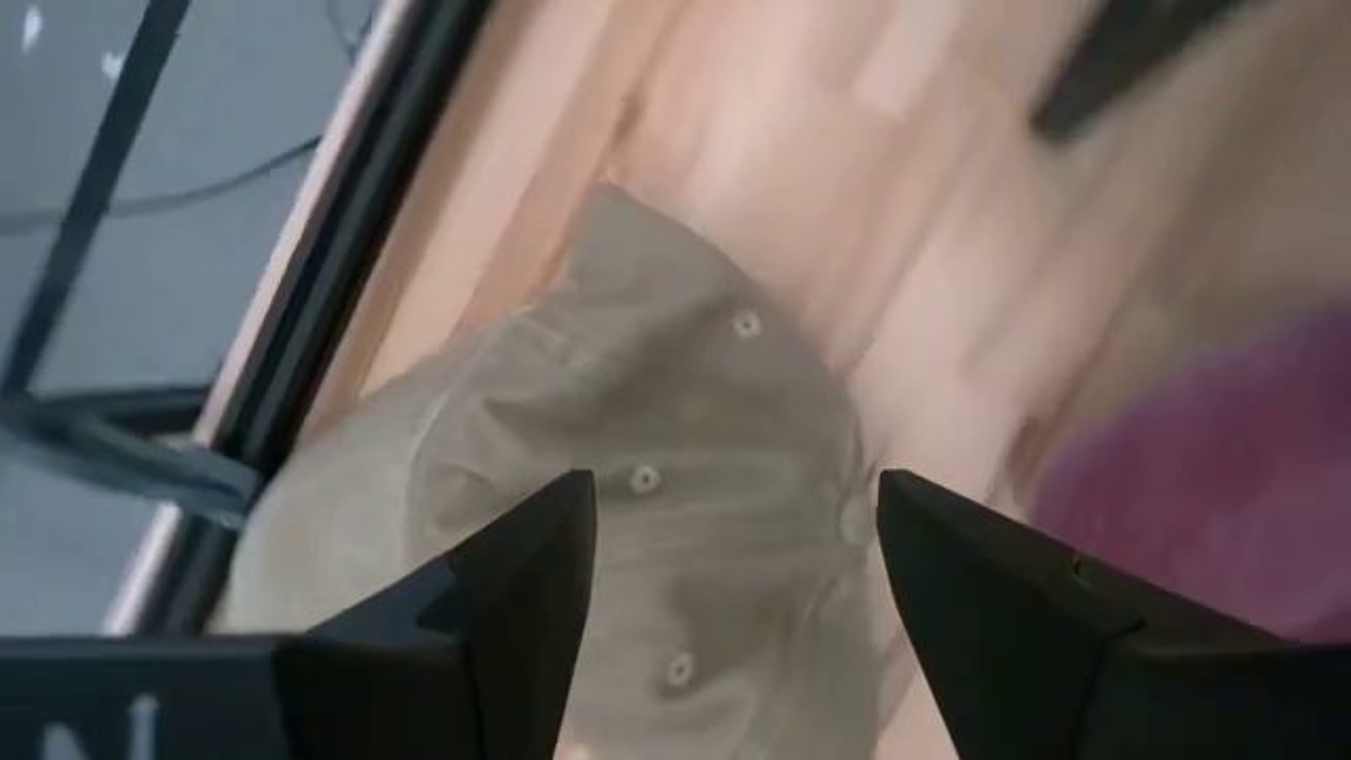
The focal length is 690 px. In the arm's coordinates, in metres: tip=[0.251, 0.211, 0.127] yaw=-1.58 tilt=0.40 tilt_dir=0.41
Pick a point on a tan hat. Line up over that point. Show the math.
Tan hat: at (649, 381)
Spot straight below the gripper: (773, 454)
Offset right in the image ≈ -0.038 m
Offset up in the image ≈ 0.023 m
Image right, in the arm's axes = (cos(yaw), sin(yaw)) = (cos(-1.58), sin(-1.58)) = (-0.009, -1.000)
Image up, in the arm's axes = (-sin(yaw), cos(yaw)) = (1.000, -0.009)
Move = offset right · image right + offset up · image up = -0.038 · (-0.009, -1.000) + 0.023 · (1.000, -0.009) = (0.023, 0.038) m
Target = tip + move = (0.251, 0.211) + (0.023, 0.038) = (0.274, 0.249) m
Distance to move = √(0.023² + 0.038²) = 0.044 m
Lined up already (within 0.02 m)? 0.044 ≥ 0.02, so no
